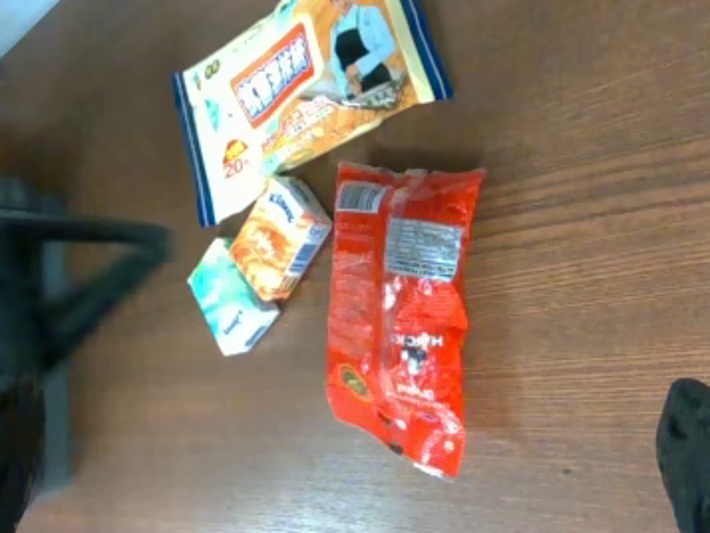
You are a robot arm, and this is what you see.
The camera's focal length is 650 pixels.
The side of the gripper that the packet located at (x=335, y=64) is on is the left.
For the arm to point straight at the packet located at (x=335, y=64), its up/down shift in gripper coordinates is 4 cm down.
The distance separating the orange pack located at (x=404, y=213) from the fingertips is 27 cm.
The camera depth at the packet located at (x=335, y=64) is 42 cm.
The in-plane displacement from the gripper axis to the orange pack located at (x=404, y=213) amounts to 3 cm to the right and 10 cm down.
